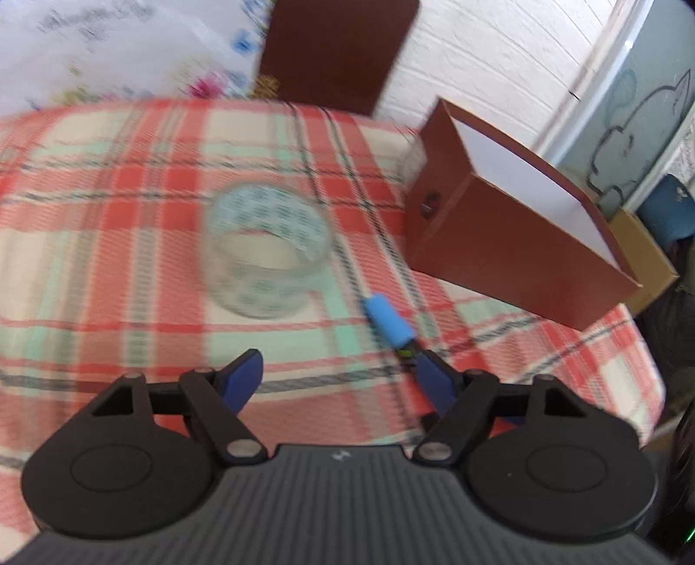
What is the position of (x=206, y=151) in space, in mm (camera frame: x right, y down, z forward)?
(-128, -124, 276)

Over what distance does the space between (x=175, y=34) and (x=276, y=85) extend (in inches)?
6.44

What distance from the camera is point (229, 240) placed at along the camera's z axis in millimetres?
222

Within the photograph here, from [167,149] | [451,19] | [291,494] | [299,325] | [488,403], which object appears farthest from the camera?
[451,19]

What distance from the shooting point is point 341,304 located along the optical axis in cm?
22.2

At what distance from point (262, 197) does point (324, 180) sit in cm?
10.7

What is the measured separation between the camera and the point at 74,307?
0.148 meters

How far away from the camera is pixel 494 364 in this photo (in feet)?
0.760

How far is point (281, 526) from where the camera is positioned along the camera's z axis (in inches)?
1.59

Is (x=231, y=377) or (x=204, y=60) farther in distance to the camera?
(x=204, y=60)

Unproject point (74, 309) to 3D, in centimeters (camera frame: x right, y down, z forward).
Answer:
(-16.0, 1.8, 14.7)

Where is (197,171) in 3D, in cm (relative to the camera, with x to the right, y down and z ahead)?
(-12.5, -9.6, 25.6)

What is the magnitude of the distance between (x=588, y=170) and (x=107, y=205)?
1.165 meters

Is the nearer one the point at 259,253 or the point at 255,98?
the point at 259,253

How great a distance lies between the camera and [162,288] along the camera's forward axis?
0.593 ft

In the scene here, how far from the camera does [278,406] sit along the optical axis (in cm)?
16.3

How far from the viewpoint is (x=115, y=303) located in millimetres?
162

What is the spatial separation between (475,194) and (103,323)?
0.253m

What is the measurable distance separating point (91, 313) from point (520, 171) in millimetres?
462

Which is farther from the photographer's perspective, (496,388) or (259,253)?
(259,253)

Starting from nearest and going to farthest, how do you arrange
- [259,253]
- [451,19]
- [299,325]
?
[299,325] < [259,253] < [451,19]

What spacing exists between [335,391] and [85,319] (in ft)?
0.516

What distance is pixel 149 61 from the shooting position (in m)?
0.288
